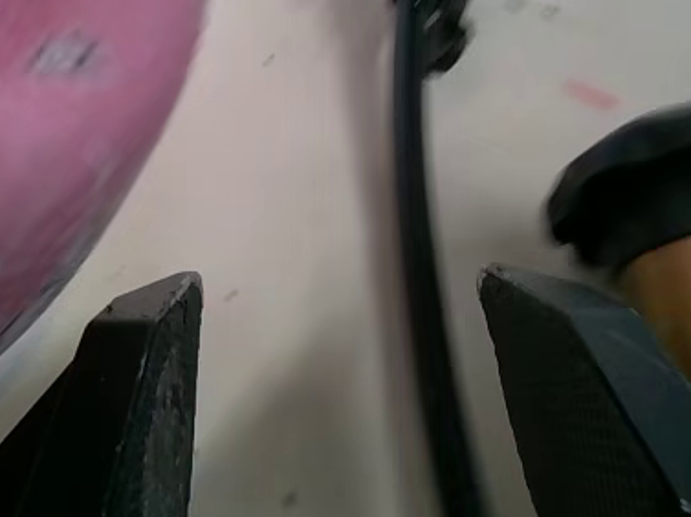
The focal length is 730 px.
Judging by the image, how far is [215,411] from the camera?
0.106 metres

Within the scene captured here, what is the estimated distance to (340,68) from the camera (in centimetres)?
14.3

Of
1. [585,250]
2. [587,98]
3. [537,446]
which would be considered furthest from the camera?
[587,98]

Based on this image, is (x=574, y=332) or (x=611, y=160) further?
(x=611, y=160)

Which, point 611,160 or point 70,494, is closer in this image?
point 70,494

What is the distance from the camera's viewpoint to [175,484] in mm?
75

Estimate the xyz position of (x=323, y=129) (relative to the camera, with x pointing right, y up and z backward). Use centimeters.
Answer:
(-0.4, 2.4, -13.5)

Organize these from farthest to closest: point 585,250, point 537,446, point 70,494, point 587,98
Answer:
point 587,98, point 585,250, point 537,446, point 70,494

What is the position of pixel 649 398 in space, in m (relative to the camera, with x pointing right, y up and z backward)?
(0.026, -0.012, -0.066)

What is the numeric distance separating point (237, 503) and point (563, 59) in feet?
0.355

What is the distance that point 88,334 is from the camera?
0.072m

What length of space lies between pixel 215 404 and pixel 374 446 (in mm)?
24

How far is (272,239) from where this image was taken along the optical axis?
122mm

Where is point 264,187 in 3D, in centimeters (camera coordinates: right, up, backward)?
(-1.4, 1.2, -12.7)

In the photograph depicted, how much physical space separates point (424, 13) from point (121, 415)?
10.3cm

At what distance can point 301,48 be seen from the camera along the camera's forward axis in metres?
0.144

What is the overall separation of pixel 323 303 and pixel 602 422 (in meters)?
0.056

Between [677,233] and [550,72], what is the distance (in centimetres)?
5.7

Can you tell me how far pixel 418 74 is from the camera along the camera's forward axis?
13.6 centimetres

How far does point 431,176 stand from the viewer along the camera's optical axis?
0.133 m

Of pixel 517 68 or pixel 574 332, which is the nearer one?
pixel 574 332

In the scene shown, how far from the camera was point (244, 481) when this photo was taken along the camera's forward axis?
102 millimetres

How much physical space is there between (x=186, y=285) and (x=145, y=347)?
0.021m
